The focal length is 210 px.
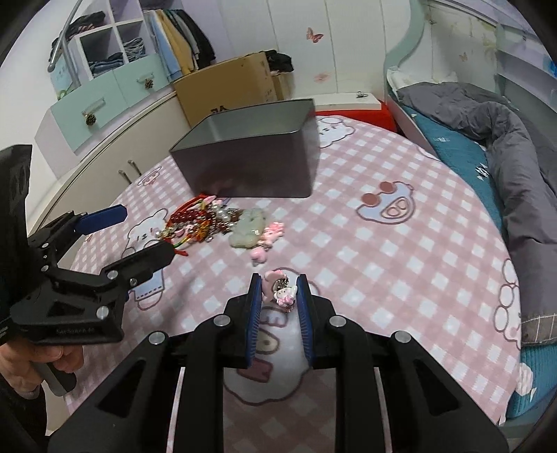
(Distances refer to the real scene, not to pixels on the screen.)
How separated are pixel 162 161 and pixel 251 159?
27.0 cm

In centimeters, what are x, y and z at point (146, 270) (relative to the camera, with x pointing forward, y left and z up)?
(10.6, 7.7, -2.5)

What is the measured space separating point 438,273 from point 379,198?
0.284 ft

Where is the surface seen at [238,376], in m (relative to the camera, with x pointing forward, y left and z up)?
(0.109, 0.025, -0.093)

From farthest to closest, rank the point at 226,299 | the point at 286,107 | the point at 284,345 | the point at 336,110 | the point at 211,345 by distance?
the point at 336,110 → the point at 286,107 → the point at 226,299 → the point at 284,345 → the point at 211,345

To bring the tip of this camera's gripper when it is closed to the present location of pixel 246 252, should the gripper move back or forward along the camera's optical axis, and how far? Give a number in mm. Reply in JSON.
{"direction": "forward", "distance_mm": 44}

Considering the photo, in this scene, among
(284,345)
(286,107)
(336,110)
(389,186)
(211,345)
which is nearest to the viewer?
(211,345)

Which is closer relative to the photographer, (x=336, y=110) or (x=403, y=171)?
(x=403, y=171)

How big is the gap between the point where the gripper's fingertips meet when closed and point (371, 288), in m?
0.061

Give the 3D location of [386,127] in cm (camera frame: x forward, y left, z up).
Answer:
(116.7, -70.8, 65.1)

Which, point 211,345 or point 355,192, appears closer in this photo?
point 211,345

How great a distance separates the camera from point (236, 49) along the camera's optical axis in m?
1.175

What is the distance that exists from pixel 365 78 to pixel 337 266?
5.472ft

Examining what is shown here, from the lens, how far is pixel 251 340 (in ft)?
0.245

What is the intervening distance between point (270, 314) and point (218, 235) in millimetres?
92

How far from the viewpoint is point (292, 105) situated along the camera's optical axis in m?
0.215

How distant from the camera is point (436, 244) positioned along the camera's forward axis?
13.7cm

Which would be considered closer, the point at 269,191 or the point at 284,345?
the point at 284,345

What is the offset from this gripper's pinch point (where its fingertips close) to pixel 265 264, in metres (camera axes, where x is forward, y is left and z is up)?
(0.033, 0.011, 0.008)

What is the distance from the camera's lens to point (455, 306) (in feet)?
0.336

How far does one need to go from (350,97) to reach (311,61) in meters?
0.397

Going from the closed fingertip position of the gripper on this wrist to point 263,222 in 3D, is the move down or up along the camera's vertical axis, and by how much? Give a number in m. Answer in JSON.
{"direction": "up", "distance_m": 0.041}

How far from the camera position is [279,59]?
1.049 metres

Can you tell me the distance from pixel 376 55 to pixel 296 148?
5.297 feet

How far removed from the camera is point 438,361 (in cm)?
8.4

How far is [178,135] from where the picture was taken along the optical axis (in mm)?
976

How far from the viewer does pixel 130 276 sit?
0.097 m
